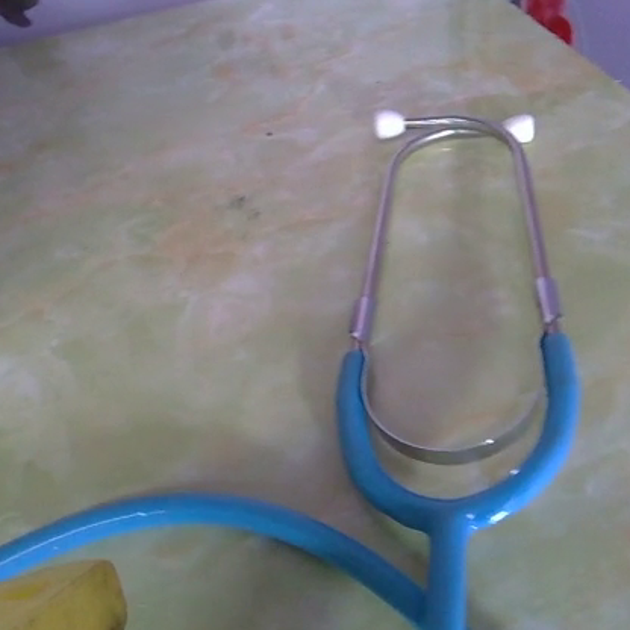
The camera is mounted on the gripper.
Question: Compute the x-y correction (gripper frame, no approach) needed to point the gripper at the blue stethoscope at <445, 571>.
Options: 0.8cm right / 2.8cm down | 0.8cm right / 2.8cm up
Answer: 0.8cm right / 2.8cm down

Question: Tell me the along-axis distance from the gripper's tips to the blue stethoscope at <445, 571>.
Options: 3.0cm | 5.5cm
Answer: 3.0cm

